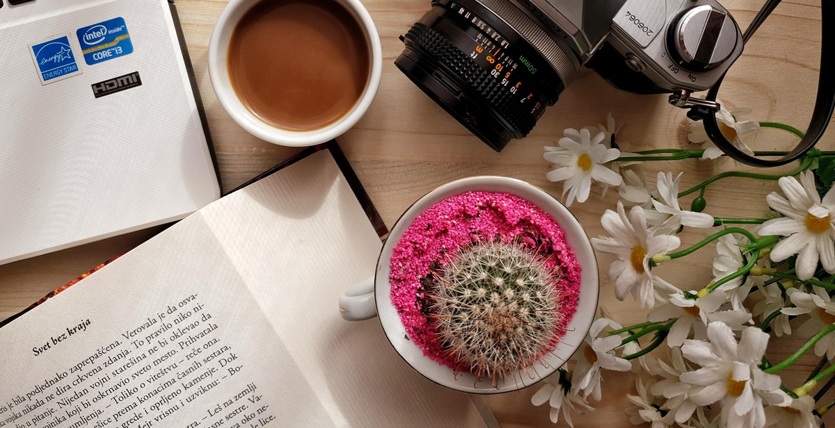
Range to the teacup with cactus at pixel (x=483, y=285)? Tell me briefly.
About 300 millimetres.
How far away does the surface at (x=197, y=255) sit from the point where this was shot? Answer in a sentence.
I'd say 361 millimetres.
For this image, determine the depth of the surface at (x=93, y=105). Tell me briefly.
358 millimetres, roughly.
distance from camera to the surface at (x=131, y=293)? Answer in a sentence.
I'd say 362 millimetres.
